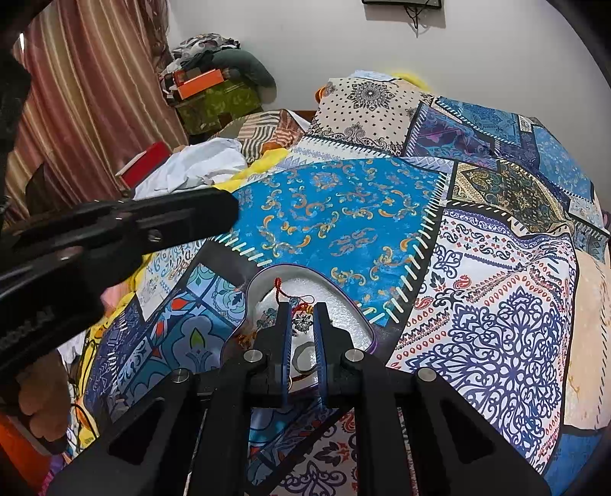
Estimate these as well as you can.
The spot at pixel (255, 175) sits 420 mm from the camera.
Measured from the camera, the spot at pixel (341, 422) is 106 mm away.
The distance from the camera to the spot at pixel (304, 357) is 139 mm.
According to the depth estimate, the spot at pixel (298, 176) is 268 mm from the camera.
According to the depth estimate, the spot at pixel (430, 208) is 208 mm from the camera.
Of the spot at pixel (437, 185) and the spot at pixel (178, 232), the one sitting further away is the spot at pixel (437, 185).
